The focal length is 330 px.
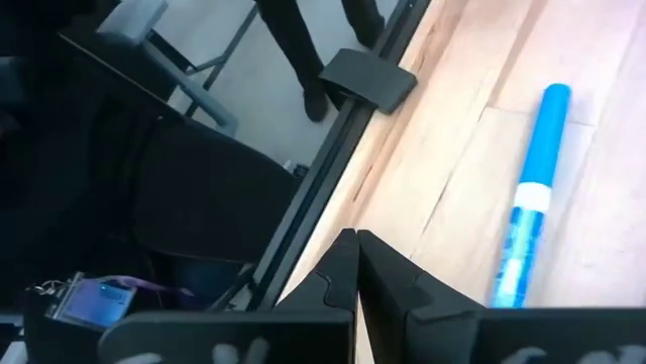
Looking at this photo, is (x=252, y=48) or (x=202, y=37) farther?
(x=202, y=37)

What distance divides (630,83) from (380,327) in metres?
0.142

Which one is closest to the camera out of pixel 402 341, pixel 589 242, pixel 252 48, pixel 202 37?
pixel 402 341

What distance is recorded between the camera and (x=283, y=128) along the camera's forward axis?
1295 mm

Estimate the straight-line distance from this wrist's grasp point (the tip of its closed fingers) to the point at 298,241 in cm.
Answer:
6.5

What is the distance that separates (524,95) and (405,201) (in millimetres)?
71

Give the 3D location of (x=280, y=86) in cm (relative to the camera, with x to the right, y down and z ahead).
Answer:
(-18.7, -41.8, 141.0)

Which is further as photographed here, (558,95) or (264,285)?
(264,285)

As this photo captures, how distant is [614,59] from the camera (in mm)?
136

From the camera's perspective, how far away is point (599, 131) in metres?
0.128

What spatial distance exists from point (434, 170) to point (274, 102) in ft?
4.280

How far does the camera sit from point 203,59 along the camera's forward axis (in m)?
1.843

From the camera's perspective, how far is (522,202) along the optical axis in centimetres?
12.5

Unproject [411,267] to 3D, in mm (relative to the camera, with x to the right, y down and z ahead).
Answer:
(20, 19, 76)

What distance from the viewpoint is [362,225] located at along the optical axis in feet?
0.515

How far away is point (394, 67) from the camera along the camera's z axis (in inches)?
6.85

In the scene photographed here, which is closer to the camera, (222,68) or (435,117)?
(435,117)

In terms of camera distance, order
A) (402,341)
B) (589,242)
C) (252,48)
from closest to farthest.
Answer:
(402,341) < (589,242) < (252,48)

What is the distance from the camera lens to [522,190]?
127 millimetres

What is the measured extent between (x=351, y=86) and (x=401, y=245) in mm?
91

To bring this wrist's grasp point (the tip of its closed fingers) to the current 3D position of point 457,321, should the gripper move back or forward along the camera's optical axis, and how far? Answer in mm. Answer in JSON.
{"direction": "back", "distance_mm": 68}

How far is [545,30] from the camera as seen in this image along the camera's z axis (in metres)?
0.153

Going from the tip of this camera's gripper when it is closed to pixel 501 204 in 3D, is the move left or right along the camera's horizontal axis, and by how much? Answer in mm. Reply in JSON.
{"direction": "right", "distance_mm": 62}

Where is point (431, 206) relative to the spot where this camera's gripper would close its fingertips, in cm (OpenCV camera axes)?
(3.8, -0.8, 3.7)

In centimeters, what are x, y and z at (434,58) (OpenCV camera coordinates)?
(5.9, -6.7, 17.4)

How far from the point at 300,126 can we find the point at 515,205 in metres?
1.163

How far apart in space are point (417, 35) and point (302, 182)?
0.347ft
